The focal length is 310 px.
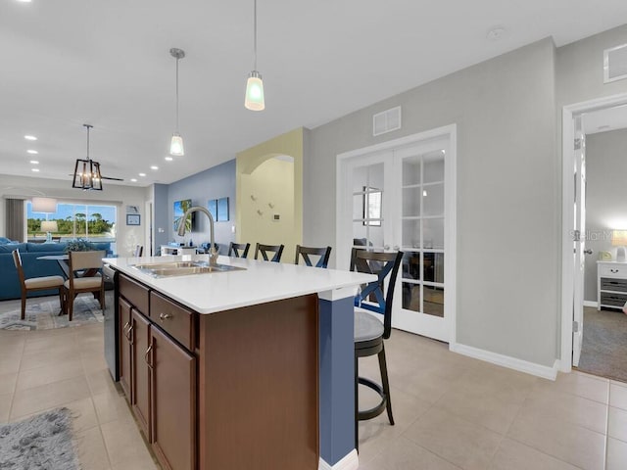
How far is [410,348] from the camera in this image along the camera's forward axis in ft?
9.53

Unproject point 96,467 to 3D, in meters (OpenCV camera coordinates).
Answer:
(-1.00, 1.07, 1.44)

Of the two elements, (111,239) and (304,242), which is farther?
(111,239)

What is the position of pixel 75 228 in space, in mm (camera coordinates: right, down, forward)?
(-7352, -197, 9672)

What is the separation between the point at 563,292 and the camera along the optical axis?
2.39 m

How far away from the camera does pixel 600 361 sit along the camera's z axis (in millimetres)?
2574

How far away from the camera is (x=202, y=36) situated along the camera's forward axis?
2375 mm

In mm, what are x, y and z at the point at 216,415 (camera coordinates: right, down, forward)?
(-328, 608, 1051)

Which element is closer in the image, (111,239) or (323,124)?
(323,124)

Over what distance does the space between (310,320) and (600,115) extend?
445 cm

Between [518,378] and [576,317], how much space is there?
2.39ft

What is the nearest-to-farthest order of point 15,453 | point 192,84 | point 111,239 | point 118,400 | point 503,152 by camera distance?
point 15,453 → point 118,400 → point 503,152 → point 192,84 → point 111,239

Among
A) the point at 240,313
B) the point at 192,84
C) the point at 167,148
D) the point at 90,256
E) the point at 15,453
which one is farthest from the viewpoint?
the point at 167,148

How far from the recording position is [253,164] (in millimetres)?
5480

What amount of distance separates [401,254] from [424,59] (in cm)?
199

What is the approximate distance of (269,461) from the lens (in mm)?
1197

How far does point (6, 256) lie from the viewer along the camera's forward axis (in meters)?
4.61

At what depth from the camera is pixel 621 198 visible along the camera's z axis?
4254mm

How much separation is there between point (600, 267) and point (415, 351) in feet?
10.7

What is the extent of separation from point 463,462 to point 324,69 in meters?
3.01

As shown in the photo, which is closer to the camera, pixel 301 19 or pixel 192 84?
pixel 301 19

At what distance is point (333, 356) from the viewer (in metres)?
1.32

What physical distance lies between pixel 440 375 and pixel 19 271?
187 inches
